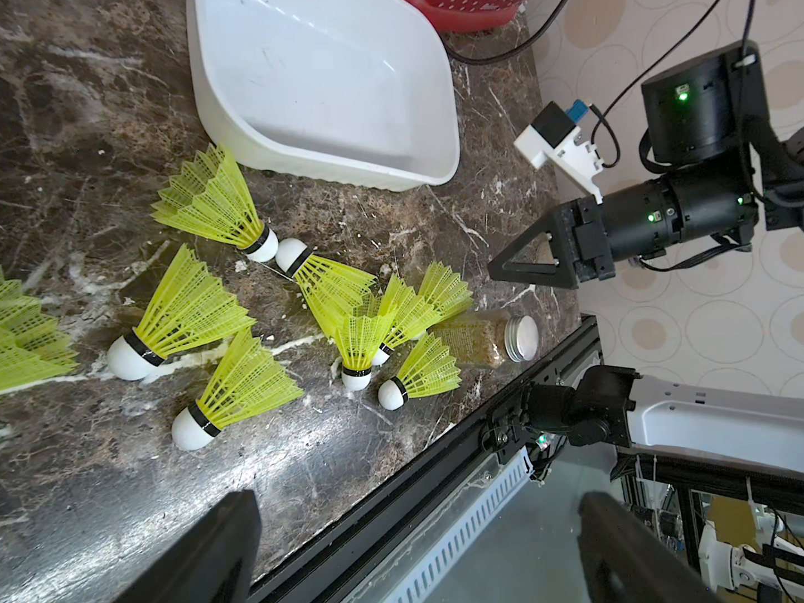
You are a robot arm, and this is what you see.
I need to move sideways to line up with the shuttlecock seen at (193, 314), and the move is 5 inches to the left.
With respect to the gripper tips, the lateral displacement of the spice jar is 3 inches to the right.
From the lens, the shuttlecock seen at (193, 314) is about 9 inches away.
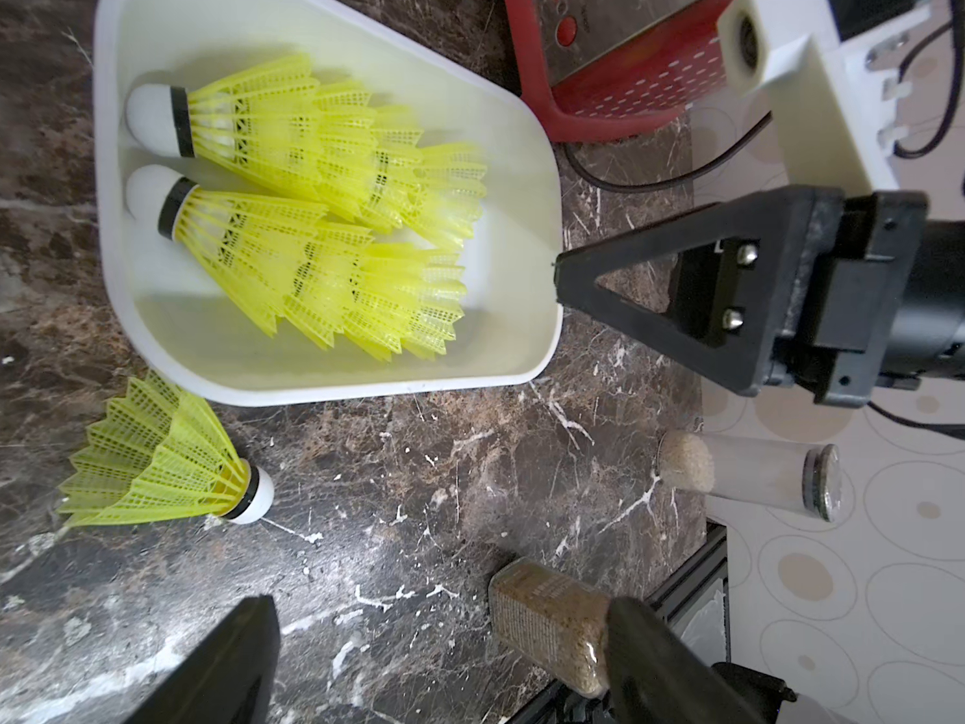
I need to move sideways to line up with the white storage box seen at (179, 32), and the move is 4 inches to the left.
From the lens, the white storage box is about 7 inches away.
